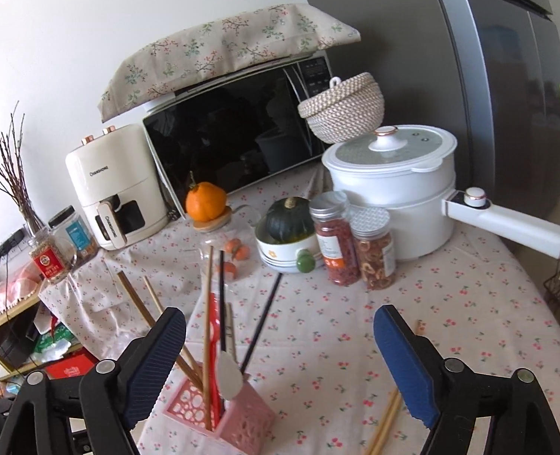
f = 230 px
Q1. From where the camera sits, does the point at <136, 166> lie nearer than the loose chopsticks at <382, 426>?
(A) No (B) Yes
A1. A

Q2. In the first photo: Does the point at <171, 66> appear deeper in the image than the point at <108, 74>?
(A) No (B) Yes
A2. A

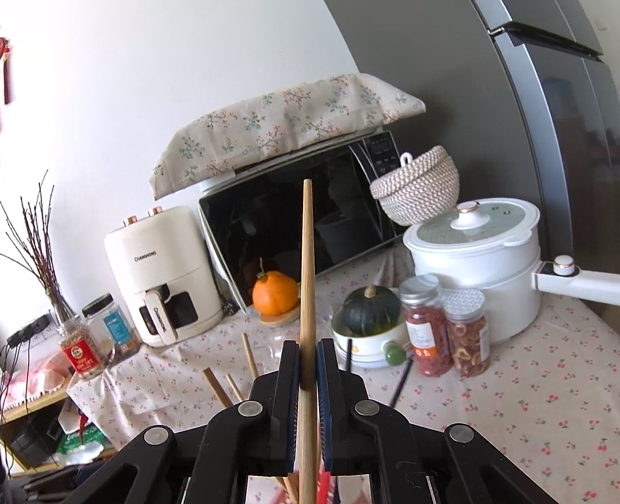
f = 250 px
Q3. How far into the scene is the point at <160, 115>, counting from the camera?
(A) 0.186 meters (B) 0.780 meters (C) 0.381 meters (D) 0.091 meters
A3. B

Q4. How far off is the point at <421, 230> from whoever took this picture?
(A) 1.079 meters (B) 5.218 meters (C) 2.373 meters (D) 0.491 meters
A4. D

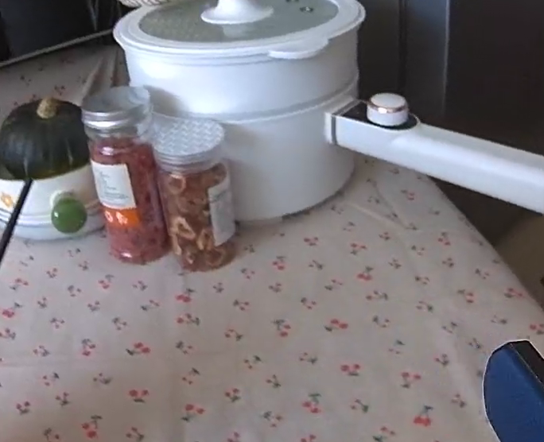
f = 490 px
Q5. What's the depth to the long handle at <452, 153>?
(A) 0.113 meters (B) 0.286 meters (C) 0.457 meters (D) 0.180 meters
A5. C

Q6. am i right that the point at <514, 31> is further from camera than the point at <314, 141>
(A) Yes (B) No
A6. A

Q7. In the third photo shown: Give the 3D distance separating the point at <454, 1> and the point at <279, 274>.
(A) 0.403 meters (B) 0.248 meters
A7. A

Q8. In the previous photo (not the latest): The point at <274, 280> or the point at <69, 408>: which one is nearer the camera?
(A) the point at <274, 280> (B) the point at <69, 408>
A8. A

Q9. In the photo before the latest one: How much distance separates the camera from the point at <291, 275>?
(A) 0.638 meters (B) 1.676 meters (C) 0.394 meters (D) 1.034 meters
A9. A

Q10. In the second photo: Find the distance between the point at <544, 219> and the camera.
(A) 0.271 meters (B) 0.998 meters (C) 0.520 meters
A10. C

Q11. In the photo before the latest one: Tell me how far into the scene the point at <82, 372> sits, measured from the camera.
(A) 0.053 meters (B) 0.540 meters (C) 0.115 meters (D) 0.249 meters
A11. B

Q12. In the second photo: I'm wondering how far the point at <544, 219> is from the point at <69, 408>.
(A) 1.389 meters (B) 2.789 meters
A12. A

